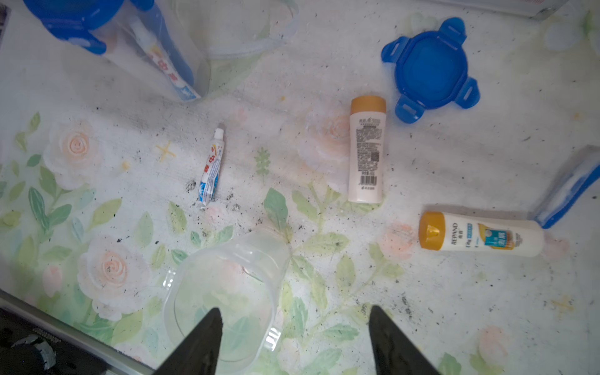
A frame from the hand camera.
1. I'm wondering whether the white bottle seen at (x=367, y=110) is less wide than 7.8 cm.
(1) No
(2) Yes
2
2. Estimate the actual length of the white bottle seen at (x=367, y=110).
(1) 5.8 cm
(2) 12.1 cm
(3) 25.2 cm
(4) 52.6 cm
2
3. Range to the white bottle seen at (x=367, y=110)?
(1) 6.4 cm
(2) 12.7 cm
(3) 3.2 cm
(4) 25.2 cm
4
